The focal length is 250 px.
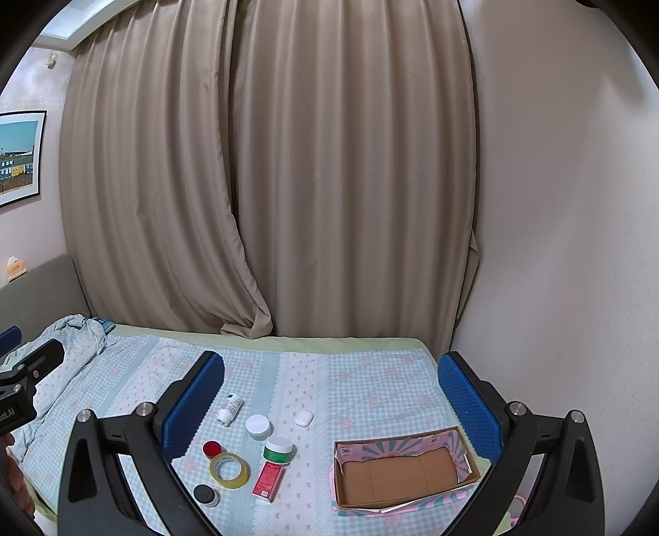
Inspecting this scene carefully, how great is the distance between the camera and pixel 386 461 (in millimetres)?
521

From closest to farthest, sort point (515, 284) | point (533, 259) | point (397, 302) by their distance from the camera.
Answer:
point (533, 259), point (515, 284), point (397, 302)

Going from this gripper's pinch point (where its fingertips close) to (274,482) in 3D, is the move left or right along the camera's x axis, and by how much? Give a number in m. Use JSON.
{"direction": "left", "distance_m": 0.133}

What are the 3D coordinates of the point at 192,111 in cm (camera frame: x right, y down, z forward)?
(-50.8, -62.3, 68.1)

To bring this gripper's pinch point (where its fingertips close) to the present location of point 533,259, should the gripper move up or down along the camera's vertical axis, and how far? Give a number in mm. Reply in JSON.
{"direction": "up", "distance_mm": 95}

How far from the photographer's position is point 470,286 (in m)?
0.90

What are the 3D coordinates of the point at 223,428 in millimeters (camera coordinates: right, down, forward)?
(-319, 440, 615)

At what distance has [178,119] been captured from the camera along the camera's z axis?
2.363 feet

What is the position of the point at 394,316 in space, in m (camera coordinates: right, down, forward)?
(0.267, 0.146, 1.028)

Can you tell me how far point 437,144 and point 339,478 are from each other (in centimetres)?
96.9

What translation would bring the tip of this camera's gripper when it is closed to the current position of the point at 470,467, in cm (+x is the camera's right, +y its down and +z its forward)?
(32.0, 39.2, 26.7)

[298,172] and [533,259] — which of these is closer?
[533,259]

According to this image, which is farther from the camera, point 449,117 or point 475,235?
point 475,235

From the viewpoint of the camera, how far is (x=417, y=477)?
468 mm

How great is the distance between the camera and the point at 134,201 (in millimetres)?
811

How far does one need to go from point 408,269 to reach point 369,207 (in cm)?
27.0

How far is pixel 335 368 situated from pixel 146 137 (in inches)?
48.46

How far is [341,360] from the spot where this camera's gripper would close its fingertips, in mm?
830

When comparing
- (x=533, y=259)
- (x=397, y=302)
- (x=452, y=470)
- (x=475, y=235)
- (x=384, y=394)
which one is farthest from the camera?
(x=397, y=302)

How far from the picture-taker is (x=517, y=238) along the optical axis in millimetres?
609

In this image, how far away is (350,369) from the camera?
0.87m

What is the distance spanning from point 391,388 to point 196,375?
2.646 feet

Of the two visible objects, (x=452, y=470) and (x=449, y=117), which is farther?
(x=449, y=117)

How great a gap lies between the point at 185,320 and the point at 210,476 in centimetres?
79.4

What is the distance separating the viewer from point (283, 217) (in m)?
0.87

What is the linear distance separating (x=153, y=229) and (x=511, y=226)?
138.2 cm

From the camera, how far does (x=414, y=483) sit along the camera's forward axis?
1.484 feet
